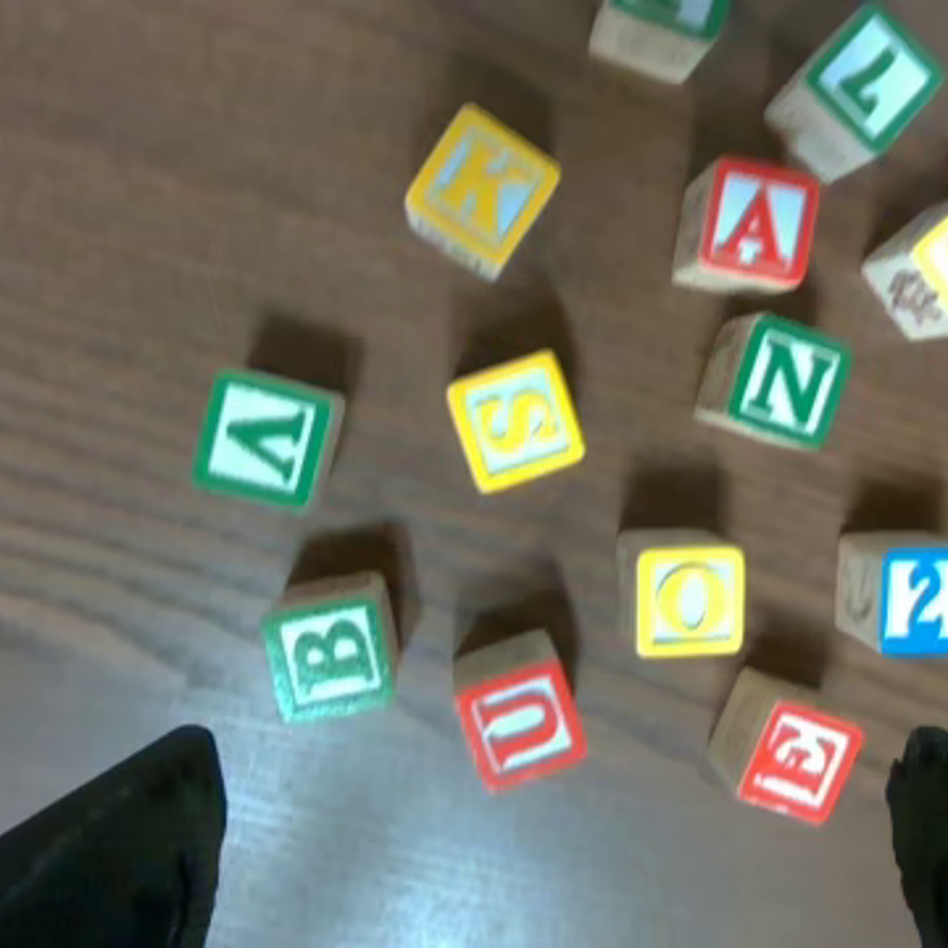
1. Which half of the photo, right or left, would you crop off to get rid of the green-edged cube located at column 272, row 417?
Left
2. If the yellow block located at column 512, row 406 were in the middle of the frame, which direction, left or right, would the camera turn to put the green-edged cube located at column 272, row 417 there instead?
Left
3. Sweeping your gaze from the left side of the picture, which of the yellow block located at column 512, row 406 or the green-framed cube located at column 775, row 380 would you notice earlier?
The yellow block
